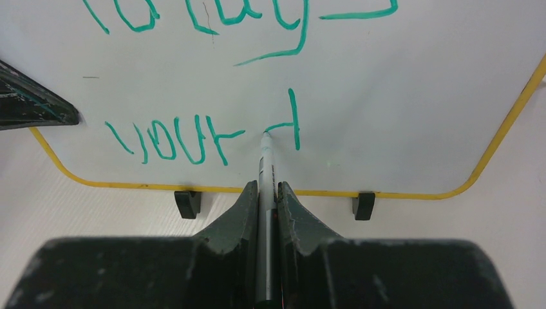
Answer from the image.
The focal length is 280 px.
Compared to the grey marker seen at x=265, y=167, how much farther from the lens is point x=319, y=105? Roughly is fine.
That's about 3 cm.
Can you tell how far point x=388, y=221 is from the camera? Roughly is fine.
I'd estimate 26 cm.
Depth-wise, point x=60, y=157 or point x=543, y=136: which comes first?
Point x=60, y=157, it seems.
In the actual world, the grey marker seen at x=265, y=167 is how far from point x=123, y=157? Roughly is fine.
I get 14 cm.
